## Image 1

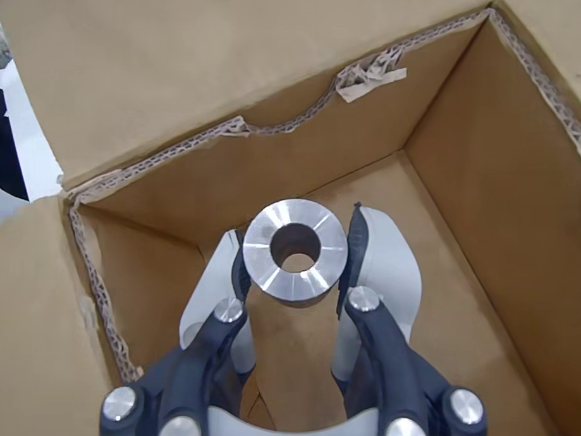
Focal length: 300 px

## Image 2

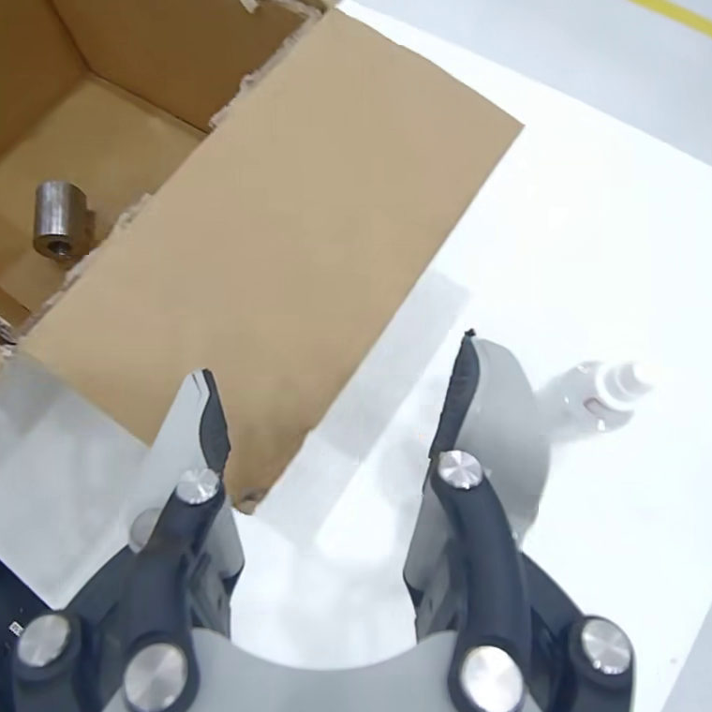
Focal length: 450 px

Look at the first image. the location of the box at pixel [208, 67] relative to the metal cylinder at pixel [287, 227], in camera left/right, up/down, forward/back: 3.7cm left, 7.3cm up and 2.2cm forward
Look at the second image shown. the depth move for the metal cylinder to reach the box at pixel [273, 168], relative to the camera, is closer
